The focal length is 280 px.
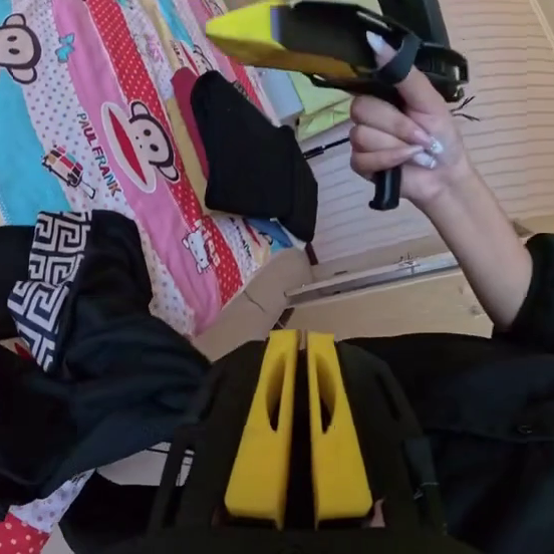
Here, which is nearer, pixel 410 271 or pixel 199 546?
pixel 199 546

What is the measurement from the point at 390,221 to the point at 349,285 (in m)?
0.66

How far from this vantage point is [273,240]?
781mm

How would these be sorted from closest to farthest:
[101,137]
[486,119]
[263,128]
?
[101,137] < [263,128] < [486,119]

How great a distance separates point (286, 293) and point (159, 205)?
1558 mm

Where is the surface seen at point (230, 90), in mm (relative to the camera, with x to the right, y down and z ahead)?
(-98, -372, 510)

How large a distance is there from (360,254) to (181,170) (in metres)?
1.93

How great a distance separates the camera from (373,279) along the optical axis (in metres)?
1.76

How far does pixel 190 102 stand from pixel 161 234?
0.28 meters

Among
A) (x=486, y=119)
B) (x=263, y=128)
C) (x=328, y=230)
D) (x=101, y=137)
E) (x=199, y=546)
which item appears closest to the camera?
(x=199, y=546)

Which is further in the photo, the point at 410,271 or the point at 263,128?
the point at 410,271

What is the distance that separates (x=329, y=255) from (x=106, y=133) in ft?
6.94

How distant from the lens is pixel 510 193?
162.7 cm

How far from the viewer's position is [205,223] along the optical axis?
54.1cm

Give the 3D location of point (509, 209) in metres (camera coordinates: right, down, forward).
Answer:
(1.686, -0.604, 1.673)

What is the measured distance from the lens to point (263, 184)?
599 millimetres

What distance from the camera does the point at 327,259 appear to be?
240.3 cm

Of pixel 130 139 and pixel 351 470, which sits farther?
pixel 130 139

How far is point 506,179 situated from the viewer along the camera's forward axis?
1597 millimetres

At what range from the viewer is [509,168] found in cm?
155.5

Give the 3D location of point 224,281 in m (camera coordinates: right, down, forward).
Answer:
(-0.100, 0.007, 0.538)

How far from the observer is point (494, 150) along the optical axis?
1546mm

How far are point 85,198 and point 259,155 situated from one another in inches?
14.14
